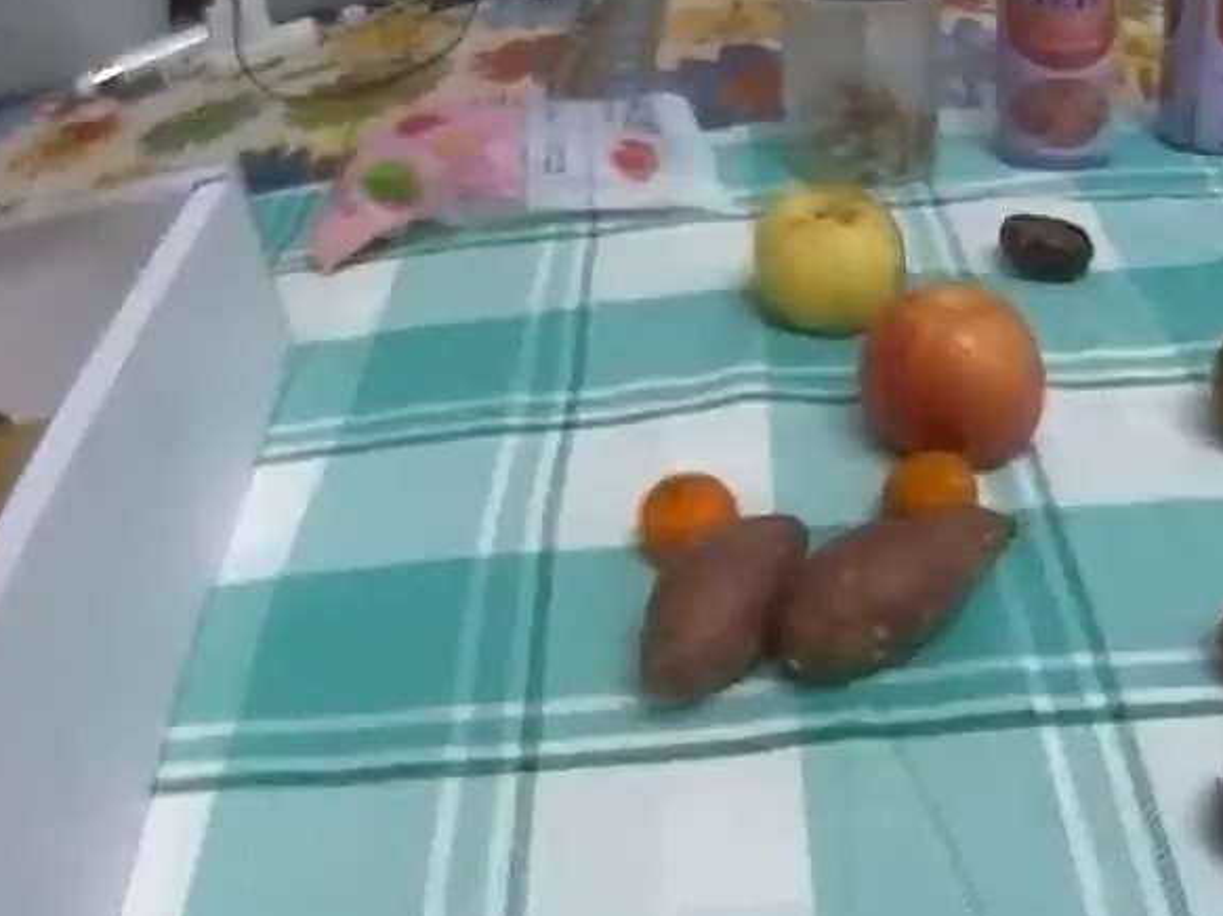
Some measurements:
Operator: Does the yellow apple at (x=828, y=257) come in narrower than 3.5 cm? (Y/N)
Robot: N
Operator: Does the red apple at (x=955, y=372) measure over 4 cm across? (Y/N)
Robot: Y
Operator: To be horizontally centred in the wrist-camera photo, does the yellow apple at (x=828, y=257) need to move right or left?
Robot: left
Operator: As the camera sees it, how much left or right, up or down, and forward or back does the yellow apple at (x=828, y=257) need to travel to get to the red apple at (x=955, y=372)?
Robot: right by 4.0 cm; down by 6.3 cm; back by 8.1 cm
